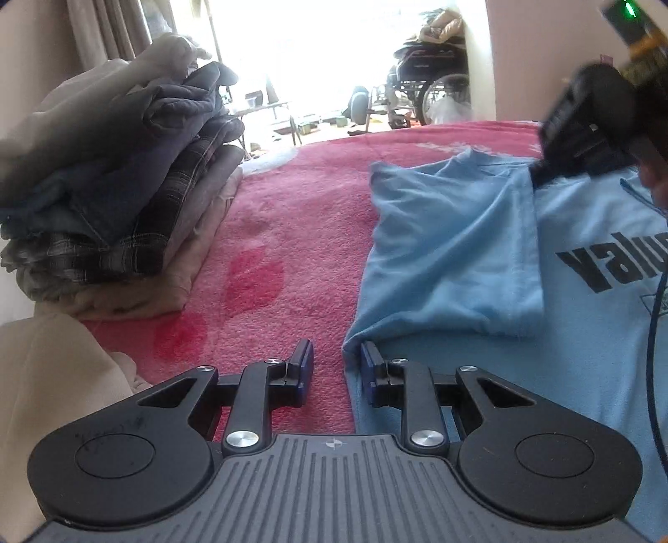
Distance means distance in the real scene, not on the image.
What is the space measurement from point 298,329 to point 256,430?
4.49 inches

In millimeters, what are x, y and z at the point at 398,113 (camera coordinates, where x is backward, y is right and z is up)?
(-1837, 408, 1064)

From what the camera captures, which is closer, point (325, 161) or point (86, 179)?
point (86, 179)

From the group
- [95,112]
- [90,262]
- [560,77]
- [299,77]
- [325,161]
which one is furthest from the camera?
[299,77]

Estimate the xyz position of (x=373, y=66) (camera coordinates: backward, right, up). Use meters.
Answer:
(-2.266, 0.324, 1.808)

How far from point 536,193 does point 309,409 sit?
27.1 centimetres

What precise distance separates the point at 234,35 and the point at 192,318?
104.87 inches

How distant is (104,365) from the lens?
11.6cm

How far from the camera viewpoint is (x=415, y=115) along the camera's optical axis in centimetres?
171.0

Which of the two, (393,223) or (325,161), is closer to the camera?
(393,223)

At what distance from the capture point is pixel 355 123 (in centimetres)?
197.7

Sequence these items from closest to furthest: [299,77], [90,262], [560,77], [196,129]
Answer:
[90,262]
[196,129]
[560,77]
[299,77]

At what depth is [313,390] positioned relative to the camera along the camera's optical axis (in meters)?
0.144

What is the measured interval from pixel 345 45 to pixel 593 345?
2.932 metres

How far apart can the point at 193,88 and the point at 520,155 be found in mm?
363

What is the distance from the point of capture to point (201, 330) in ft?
0.622

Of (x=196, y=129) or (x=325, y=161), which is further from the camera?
(x=325, y=161)

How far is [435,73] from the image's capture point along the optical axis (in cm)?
147.6

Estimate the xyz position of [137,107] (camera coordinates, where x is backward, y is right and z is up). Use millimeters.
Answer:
(-131, -112, 94)

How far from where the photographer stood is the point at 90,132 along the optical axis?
0.425 feet

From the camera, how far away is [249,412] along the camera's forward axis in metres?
0.071

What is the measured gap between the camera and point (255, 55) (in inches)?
81.18

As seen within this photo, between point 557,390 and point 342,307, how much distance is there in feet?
0.422
